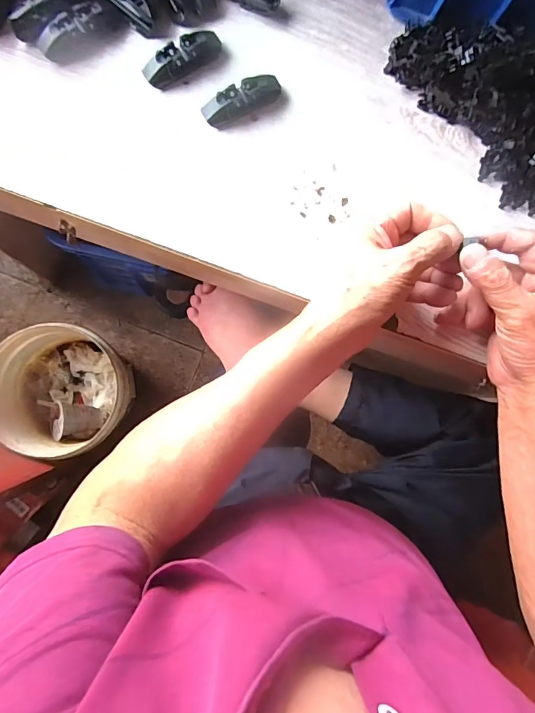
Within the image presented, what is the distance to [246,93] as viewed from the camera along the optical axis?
35.9 cm

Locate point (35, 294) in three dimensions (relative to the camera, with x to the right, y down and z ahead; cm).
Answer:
(-59.3, -15.8, 108.1)

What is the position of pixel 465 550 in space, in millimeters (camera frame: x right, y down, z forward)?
(233, 229, 498)

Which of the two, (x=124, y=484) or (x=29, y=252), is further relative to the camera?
(x=29, y=252)

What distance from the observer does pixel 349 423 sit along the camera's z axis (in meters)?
0.557

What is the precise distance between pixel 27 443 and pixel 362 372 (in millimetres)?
717

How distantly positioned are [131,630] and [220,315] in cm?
39.8

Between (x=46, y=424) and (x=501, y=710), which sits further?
(x=46, y=424)

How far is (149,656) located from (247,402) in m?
0.155

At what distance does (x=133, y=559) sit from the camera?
0.281 metres

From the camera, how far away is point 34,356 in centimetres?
96.2

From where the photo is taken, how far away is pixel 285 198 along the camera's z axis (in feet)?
1.219

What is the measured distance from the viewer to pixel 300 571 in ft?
1.012

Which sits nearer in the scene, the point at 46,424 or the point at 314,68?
the point at 314,68

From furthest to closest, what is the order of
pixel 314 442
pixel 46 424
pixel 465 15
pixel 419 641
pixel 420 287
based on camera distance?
pixel 46 424
pixel 314 442
pixel 465 15
pixel 420 287
pixel 419 641

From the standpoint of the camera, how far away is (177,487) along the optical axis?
306mm

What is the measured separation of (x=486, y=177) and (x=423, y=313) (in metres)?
0.144

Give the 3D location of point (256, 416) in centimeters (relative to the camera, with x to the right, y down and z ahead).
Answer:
(-0.8, 4.4, 30.8)

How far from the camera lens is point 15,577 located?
267 mm

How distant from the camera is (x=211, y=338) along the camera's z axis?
575 mm

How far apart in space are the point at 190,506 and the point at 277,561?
7.8 cm

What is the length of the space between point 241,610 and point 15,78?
0.436 metres

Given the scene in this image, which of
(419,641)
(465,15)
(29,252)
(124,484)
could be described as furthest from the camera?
(29,252)
